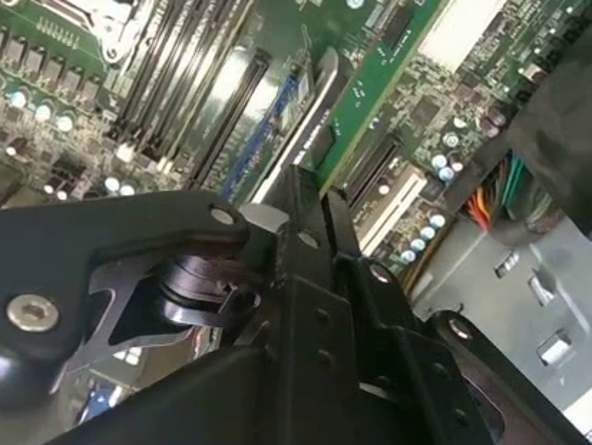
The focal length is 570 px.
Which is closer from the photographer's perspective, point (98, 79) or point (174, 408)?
point (174, 408)

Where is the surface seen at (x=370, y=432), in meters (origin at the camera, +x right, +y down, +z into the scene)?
(0.011, 0.032, 0.087)

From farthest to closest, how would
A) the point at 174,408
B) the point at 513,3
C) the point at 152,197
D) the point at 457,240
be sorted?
1. the point at 457,240
2. the point at 513,3
3. the point at 152,197
4. the point at 174,408

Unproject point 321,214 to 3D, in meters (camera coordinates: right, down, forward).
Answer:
(0.007, -0.002, 0.150)

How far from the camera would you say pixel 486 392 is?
0.370ft

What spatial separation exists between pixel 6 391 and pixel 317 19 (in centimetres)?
24.7

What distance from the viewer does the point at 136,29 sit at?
0.917ft

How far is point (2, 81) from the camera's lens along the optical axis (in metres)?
0.29

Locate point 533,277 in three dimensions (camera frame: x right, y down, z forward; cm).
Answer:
(10.4, 2.4, 25.3)

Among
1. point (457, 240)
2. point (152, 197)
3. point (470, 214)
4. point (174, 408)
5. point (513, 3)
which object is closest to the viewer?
point (174, 408)

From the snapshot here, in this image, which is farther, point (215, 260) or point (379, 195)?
point (379, 195)

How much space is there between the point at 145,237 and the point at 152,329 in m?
0.02

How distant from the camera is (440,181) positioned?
31.3 cm

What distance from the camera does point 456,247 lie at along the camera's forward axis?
320mm

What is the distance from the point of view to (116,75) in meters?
0.29

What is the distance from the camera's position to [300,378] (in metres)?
0.08

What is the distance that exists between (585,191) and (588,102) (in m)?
0.04

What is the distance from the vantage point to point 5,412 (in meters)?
0.07

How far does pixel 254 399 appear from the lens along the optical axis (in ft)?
0.26

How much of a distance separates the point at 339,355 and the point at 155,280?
43 millimetres

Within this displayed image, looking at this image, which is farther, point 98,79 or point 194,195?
point 98,79

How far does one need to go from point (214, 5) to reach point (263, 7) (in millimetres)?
24

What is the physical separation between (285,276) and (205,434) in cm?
4.1
